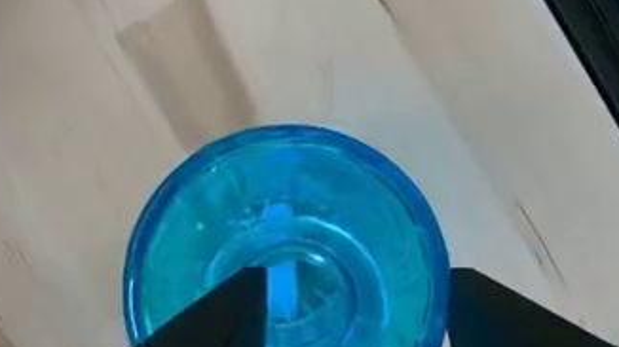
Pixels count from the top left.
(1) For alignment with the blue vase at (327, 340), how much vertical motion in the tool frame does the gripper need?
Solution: Looks like 17 millimetres down.
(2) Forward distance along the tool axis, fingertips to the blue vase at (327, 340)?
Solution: Around 12 millimetres forward.
